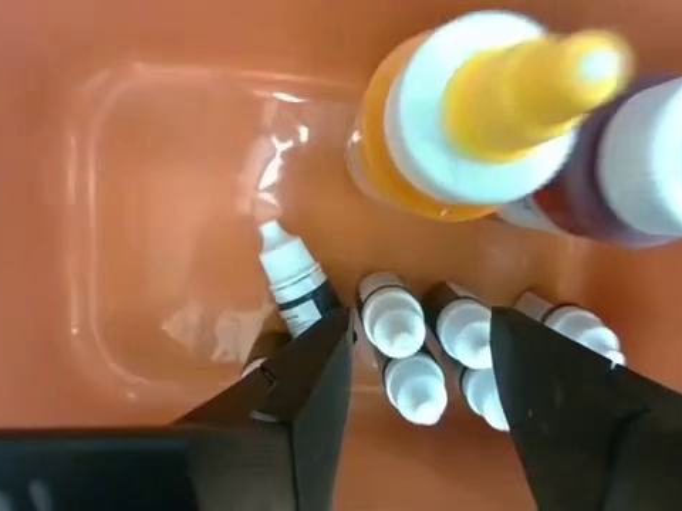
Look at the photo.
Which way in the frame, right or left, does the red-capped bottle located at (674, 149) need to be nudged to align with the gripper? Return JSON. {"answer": "left"}
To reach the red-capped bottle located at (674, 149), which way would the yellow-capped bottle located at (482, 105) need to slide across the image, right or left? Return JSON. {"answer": "right"}
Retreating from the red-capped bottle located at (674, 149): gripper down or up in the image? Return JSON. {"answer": "down"}
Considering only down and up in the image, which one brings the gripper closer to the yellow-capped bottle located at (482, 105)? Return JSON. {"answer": "up"}
